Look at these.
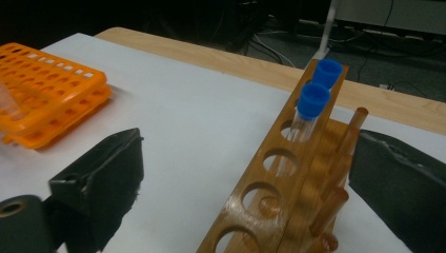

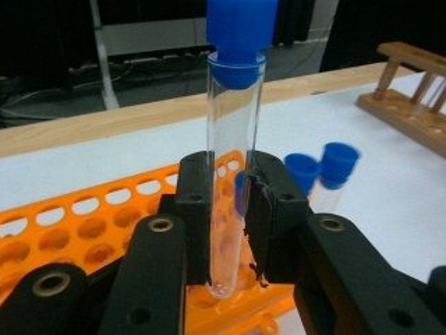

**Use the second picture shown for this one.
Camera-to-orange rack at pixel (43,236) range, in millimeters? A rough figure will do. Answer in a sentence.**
It's roughly 177 millimetres from the lens.

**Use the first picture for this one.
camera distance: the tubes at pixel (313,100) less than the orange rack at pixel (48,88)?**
Yes.

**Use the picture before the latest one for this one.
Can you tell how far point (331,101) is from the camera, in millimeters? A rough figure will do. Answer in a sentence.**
That's 183 millimetres.

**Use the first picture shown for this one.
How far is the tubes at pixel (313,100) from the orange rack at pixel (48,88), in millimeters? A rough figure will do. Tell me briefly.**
~327 millimetres

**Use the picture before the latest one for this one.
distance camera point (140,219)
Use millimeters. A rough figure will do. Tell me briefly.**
About 212 millimetres.

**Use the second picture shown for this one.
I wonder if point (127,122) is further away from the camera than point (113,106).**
No.

